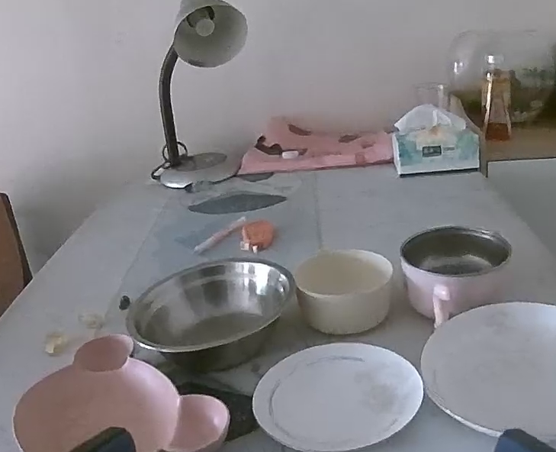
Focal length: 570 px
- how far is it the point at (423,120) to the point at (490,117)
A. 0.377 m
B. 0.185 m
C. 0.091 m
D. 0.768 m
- B.
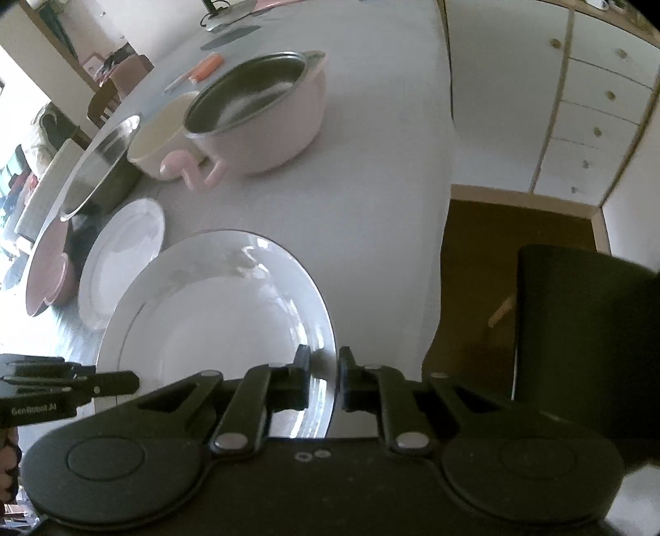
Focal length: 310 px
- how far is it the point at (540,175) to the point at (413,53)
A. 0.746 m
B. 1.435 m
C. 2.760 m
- A.
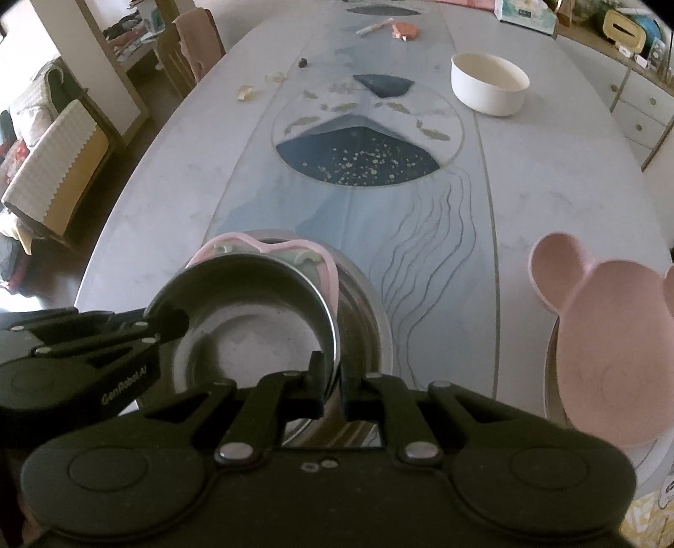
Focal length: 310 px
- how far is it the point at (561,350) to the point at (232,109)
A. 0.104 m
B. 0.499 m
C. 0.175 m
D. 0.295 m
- B.
